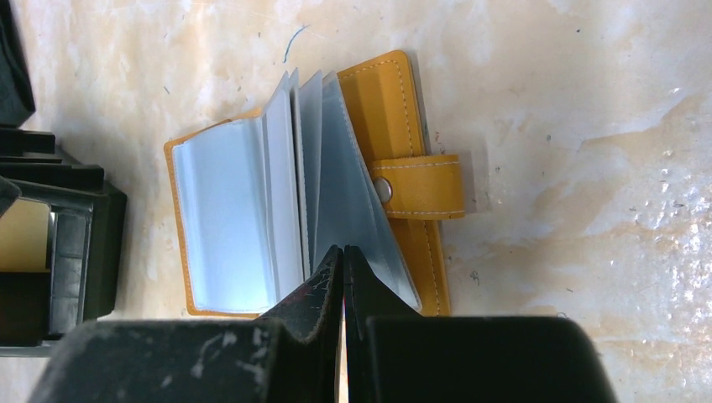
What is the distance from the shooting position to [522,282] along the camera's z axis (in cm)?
12.2

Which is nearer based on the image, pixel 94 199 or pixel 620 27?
pixel 620 27

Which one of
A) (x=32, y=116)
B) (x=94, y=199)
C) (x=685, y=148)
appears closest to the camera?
(x=685, y=148)

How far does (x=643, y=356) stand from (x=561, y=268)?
0.032 meters

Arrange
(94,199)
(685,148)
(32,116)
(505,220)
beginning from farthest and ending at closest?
(32,116), (94,199), (505,220), (685,148)

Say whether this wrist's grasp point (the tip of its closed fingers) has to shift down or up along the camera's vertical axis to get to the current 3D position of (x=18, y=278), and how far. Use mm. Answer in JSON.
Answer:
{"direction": "down", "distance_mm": 38}

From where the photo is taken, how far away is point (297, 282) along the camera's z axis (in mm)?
166

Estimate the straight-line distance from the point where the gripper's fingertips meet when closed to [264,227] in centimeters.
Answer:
4.8

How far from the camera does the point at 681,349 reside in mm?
101

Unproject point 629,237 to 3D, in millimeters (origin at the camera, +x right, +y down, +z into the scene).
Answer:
(80, 10, 106)

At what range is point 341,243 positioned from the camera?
0.497 ft

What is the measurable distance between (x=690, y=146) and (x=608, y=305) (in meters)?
0.050

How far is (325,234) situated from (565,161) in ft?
0.306

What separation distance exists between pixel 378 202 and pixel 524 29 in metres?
0.076

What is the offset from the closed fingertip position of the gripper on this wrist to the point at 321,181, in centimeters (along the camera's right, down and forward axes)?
(-1.0, -3.0, 0.4)

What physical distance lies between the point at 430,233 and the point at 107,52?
27.0 cm

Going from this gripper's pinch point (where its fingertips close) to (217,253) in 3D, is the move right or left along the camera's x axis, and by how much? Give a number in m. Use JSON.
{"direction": "left", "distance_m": 0.070}

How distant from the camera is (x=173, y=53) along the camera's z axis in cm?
21.7

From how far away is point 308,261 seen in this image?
0.530ft

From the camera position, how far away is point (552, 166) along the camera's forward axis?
115 mm

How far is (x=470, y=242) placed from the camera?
0.429ft

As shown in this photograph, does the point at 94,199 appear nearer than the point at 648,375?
No

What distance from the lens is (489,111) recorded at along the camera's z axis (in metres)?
0.124

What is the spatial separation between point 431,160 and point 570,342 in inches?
3.87

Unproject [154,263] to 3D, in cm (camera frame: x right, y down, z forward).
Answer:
(-13.7, 4.0, 24.5)

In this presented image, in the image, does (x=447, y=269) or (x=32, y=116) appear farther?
(x=32, y=116)

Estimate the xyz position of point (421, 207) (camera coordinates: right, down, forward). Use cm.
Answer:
(2.3, 0.1, 13.0)
